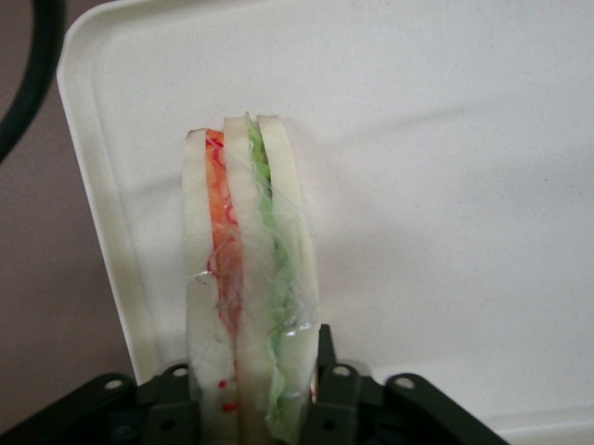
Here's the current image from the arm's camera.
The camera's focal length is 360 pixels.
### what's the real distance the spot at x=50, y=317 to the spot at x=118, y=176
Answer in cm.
9.6 centimeters

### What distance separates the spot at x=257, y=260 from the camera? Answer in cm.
11.6 centimeters

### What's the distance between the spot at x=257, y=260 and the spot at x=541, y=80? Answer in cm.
16.5 centimeters

